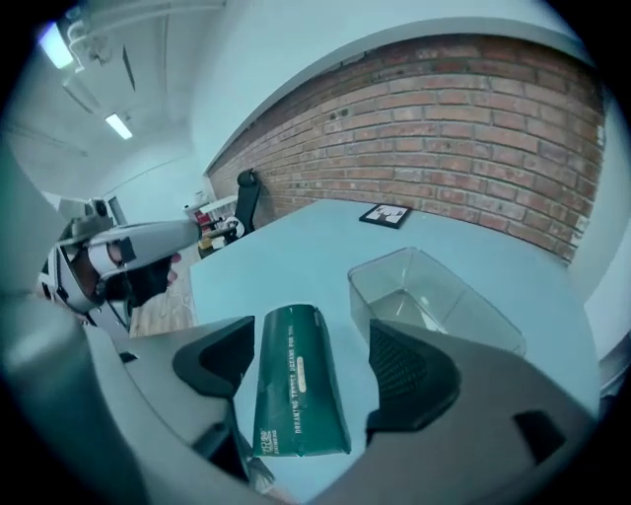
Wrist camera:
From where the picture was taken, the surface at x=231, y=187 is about 2164 millimeters away.
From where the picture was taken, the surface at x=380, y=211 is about 568 millimeters away.
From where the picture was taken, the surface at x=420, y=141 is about 404 millimeters away.
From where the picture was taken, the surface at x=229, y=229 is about 1174 millimeters away.
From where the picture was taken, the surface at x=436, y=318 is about 196 millimeters away.
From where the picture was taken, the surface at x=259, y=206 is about 1687 millimeters away.
